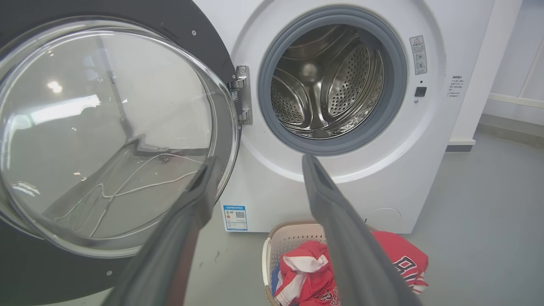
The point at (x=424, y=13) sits 15.6 in from the camera.
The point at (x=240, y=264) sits 24.7 in from the camera.
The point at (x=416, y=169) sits 21.5 in from the camera.
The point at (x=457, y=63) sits 16.6 in from the camera.
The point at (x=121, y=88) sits 10.5 in from the camera.
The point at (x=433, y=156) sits 20.6 in from the camera.
